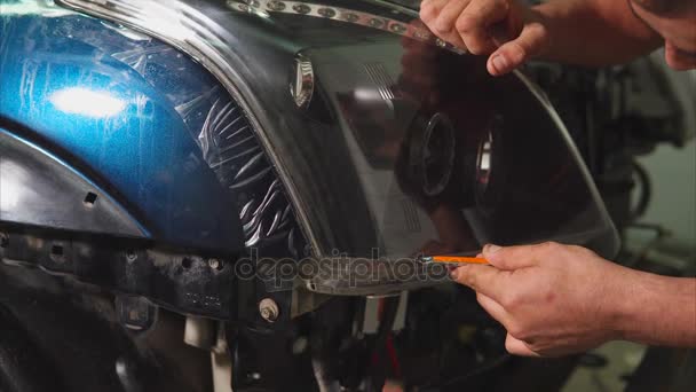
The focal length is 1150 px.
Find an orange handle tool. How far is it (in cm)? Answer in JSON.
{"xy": [456, 259], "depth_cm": 105.3}
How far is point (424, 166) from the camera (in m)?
1.11
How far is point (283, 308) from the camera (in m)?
1.04
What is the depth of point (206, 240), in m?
1.04
